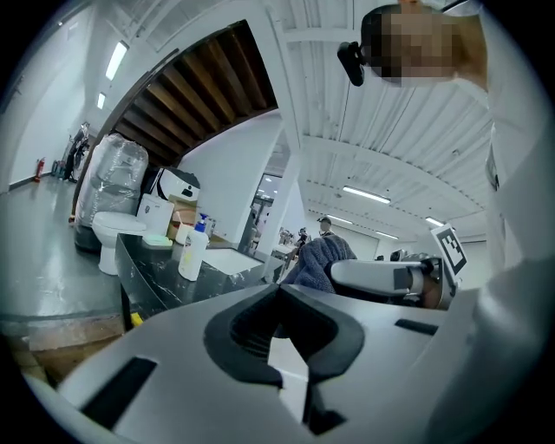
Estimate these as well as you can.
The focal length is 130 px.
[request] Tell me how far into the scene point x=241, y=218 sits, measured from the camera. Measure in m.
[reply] about 1.542m
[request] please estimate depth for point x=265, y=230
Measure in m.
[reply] about 2.344m
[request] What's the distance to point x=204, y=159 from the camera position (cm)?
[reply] about 184.5cm
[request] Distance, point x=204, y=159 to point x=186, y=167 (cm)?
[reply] about 43.0cm
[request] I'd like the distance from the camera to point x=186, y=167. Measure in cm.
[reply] about 193.0cm
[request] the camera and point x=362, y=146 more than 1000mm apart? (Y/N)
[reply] Y
